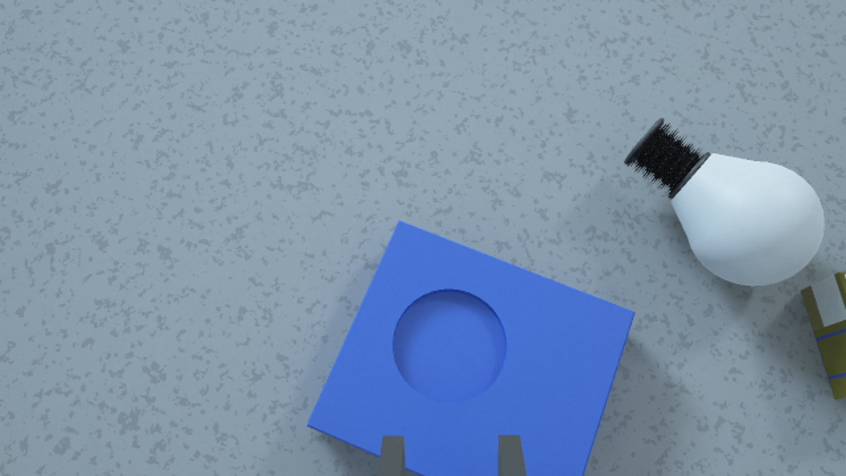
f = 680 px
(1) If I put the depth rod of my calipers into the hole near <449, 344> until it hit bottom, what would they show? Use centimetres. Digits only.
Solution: 0.3
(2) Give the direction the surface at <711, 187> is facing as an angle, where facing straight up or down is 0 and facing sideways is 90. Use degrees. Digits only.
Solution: 36
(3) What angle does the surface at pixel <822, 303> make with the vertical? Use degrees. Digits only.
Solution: 0
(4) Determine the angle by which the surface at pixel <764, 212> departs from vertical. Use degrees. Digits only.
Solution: 71
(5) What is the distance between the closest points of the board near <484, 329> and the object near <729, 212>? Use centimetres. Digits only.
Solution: 2.5
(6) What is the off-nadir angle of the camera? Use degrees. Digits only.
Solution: 19
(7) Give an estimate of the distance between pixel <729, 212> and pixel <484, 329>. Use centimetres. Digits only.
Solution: 7.0
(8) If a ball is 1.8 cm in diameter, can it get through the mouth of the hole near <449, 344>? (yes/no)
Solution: yes
